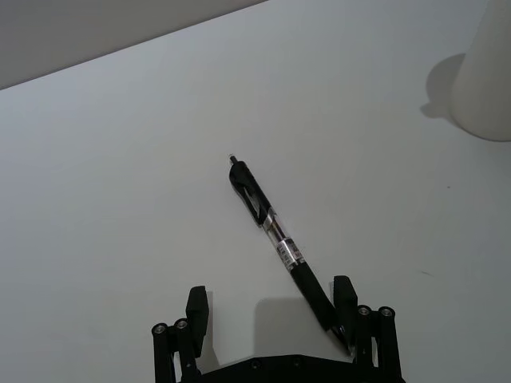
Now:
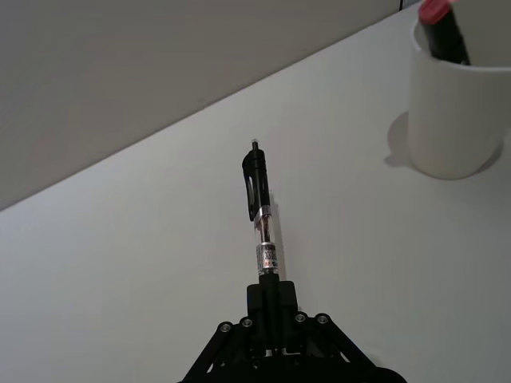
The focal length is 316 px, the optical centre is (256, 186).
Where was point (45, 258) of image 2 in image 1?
[31, 208]
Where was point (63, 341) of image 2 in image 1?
[48, 298]
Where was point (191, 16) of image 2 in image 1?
out of view
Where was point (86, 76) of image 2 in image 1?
[91, 16]
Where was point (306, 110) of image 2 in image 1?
[329, 84]
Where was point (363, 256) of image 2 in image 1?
[379, 241]
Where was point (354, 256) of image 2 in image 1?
[369, 240]
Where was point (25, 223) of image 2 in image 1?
[10, 168]
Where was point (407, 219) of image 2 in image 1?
[426, 208]
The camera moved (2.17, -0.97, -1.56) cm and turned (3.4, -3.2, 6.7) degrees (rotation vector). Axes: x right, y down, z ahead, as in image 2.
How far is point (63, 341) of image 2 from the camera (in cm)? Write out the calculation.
In image 1: (48, 298)
Lens distortion: small
With the camera's turn undone = (48, 298) rotated by (-3.4, 3.2, -6.7) degrees = (83, 338)
Parallax in x = 83 - 63 = 20 px
Pixels from centre = 83 - 256 = -173 px
Depth = (focal length * move right - pixels from centre * move ahead) / parallax = (316 * 2.17 - (-173) * (-1.56)) / 20 = (685.72 - 269.88) / 20 = 415.84 / 20 = 20.8 cm
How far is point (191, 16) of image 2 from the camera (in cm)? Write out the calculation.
In image 1: out of view, so can't triangulate
Depth ~ 31.7 cm
